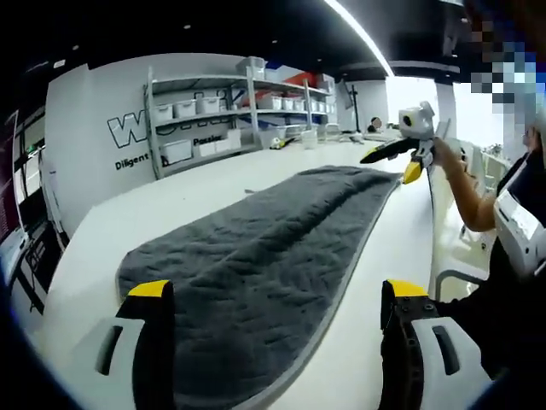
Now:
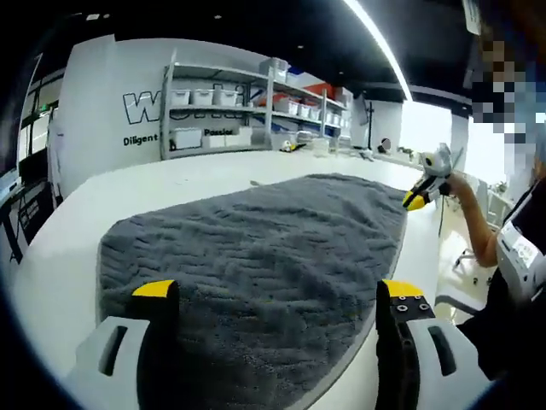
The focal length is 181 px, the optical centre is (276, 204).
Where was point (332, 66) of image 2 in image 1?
[309, 54]
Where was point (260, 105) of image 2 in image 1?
[244, 105]
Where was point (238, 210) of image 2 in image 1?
[237, 225]
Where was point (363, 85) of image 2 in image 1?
[343, 68]
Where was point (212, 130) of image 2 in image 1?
[201, 138]
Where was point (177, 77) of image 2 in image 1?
[157, 93]
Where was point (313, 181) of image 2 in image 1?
[304, 178]
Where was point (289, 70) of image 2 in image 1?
[267, 66]
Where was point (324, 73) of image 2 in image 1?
[302, 63]
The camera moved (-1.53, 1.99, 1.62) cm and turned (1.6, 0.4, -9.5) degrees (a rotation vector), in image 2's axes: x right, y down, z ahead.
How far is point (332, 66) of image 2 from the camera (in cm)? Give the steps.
In image 1: (309, 54)
Lens distortion: too large to triangulate
Estimated depth: about 331.9 cm
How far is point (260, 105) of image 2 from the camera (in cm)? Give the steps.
In image 1: (244, 105)
Lens distortion: too large to triangulate
Estimated depth: about 281.6 cm
